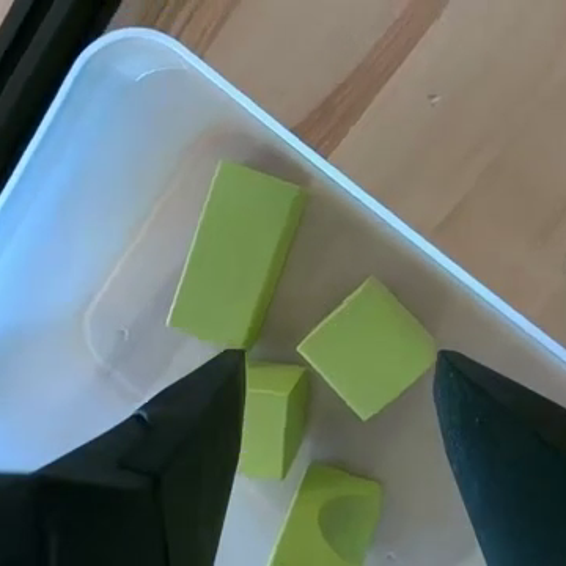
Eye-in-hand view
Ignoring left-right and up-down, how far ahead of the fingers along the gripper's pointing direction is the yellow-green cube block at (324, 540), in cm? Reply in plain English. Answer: Ignoring sideways offset, the yellow-green cube block at (324, 540) is ahead of the fingertips along the gripper's axis by 1.5 cm.
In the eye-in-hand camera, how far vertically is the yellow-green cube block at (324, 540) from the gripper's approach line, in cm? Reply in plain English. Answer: To line the gripper up with the yellow-green cube block at (324, 540) in its own frame, it must move 6.2 cm down.
